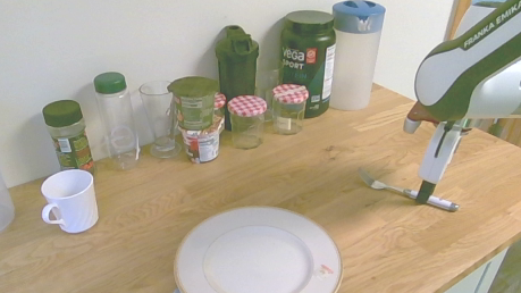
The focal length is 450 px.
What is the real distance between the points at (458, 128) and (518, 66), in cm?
15.7
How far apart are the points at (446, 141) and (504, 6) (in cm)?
23.2
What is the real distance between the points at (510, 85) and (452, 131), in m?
0.14
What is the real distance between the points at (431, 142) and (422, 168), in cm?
4.3
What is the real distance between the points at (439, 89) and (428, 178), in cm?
18.3
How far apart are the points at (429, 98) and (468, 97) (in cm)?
4.6
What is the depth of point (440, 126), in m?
0.70
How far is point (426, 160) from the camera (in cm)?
68.6
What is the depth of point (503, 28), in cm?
47.0
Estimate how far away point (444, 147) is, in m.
0.67
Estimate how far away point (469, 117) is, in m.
0.58
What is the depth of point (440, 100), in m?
0.56
